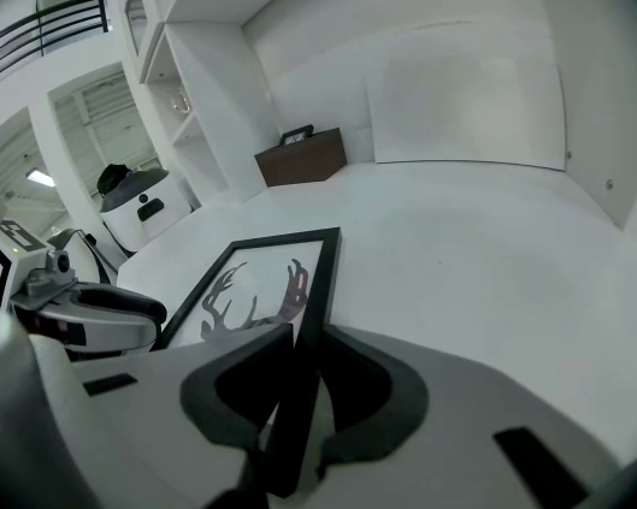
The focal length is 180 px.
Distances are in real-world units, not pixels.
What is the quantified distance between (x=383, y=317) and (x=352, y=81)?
469 mm

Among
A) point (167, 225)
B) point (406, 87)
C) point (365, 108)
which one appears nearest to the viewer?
point (406, 87)

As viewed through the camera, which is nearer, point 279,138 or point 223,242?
point 223,242

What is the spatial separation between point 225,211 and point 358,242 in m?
0.381

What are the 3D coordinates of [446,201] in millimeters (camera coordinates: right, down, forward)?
(162, -64, 198)

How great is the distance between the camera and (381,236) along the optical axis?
0.186 m

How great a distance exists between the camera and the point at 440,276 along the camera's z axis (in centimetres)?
13.0

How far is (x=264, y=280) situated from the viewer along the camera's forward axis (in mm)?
163

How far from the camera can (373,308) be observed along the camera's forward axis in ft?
0.425

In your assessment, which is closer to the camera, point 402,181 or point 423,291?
point 423,291

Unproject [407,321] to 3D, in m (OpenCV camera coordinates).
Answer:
(0.060, 0.046, 0.114)

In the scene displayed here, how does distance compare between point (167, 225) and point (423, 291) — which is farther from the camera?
point (167, 225)

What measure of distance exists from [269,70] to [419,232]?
58.1 centimetres

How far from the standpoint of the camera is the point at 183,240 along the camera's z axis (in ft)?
1.157

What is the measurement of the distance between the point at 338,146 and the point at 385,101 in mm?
149

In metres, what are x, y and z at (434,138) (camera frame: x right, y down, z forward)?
(0.230, -0.221, 0.283)

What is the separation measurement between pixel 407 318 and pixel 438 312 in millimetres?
22

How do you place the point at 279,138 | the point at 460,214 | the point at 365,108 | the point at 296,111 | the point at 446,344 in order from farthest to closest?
the point at 279,138, the point at 296,111, the point at 365,108, the point at 460,214, the point at 446,344

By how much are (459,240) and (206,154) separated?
0.748m

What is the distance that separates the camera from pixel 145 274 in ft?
0.911

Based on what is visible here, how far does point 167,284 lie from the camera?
0.717 ft

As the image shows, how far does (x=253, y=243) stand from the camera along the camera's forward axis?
0.213 meters

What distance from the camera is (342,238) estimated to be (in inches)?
7.97
